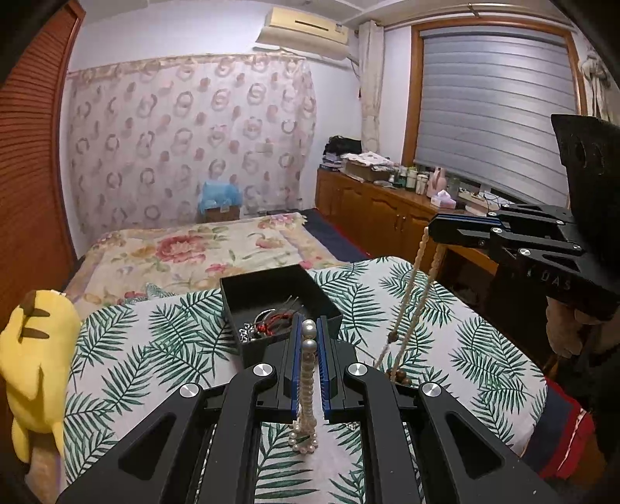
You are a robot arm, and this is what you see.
- Camera distance of the point at (239, 92)? [metres]
= 1.58
- does the point at (275, 233) sit closer to the lens than the point at (408, 450) does
= No
- what is distance of the point at (274, 354) to the camera
[metres]
= 0.09
- If I'm looking through this camera, how far away is the point at (111, 299)? [metres]
= 0.64
- Which of the point at (452, 129) and the point at (289, 189) is at the front, depth-wise?
= point at (452, 129)
